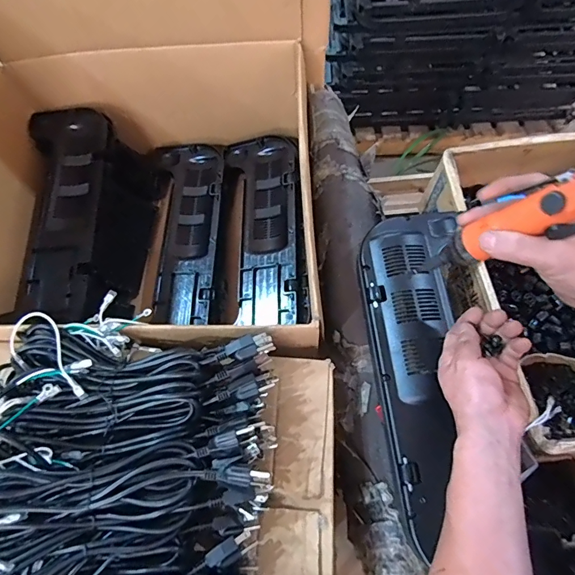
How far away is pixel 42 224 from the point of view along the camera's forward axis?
0.76 meters

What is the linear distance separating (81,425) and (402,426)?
0.39 meters

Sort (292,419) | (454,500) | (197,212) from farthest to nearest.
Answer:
(197,212) → (292,419) → (454,500)

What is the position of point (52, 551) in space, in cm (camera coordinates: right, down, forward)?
(-24.4, 27.4, 42.6)

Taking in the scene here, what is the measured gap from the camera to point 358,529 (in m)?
0.55

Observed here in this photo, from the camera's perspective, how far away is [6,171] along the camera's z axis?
0.77 meters

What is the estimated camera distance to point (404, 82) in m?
1.59

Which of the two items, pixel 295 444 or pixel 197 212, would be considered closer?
pixel 295 444

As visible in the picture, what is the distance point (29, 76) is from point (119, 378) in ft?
2.13

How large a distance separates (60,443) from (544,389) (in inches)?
29.08

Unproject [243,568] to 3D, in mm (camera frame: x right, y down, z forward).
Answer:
(-49, 312, 455)

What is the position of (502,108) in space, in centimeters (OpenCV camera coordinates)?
(85.4, -71.0, 162.8)

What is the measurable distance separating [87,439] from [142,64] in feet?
2.36

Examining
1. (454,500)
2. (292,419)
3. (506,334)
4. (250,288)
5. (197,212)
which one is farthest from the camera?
(197,212)

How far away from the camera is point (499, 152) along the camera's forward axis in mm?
743

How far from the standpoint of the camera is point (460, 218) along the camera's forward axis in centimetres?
44.9

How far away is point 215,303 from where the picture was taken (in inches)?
31.66

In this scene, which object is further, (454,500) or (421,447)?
(421,447)

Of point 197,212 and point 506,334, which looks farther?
point 197,212

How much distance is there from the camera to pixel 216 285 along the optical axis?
81.8 centimetres

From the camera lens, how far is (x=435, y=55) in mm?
1459

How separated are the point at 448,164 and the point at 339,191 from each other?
20.0 centimetres

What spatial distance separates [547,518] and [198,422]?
1.916ft
